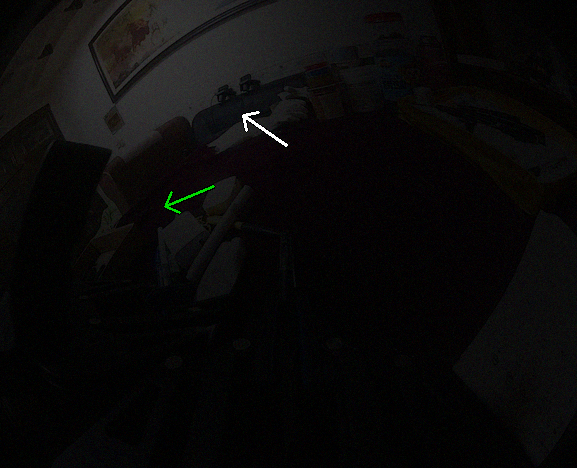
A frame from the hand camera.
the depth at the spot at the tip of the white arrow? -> about 54.3in
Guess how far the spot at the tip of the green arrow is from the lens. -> about 15.6in
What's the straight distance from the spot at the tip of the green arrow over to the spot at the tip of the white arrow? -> about 51.0in
